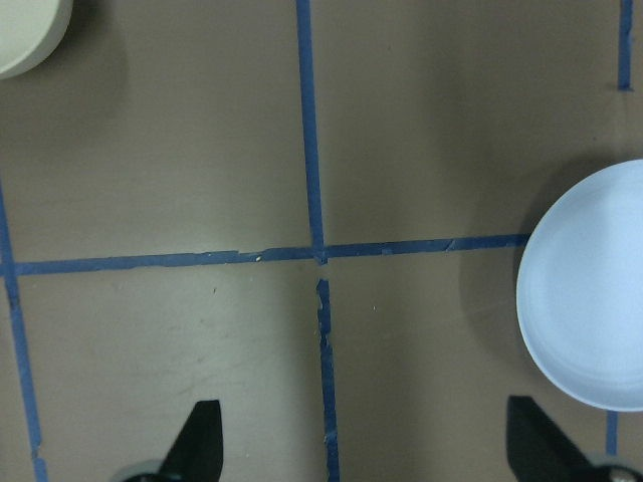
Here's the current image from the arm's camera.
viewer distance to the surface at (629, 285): 0.38 m
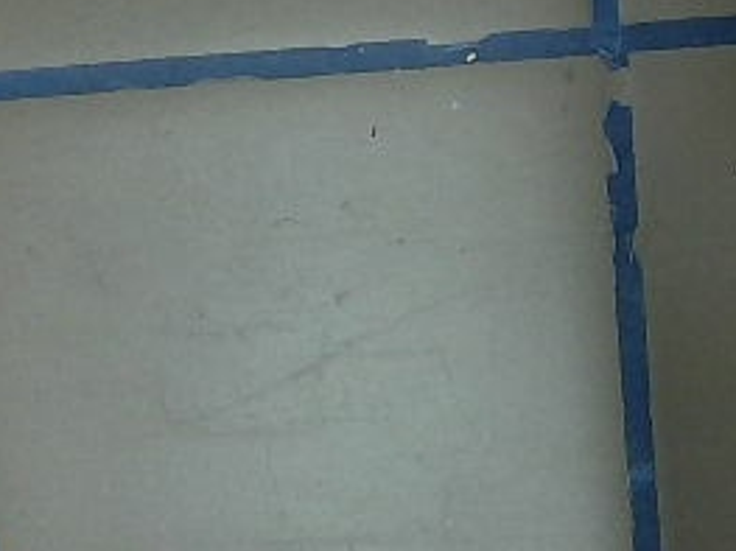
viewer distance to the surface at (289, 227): 0.47 m
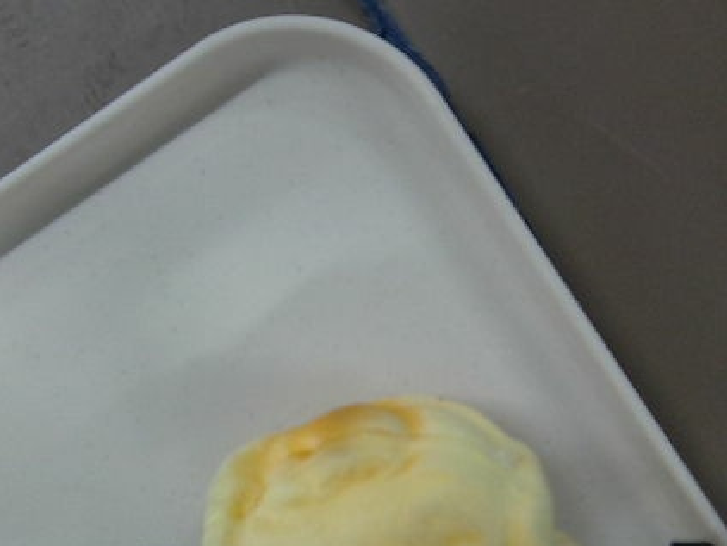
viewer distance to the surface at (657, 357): 0.17 m
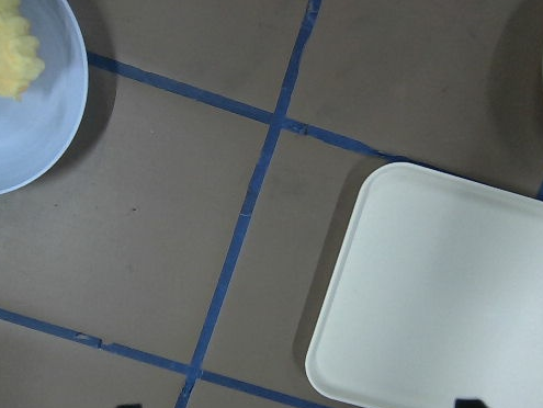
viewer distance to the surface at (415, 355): 0.46 m
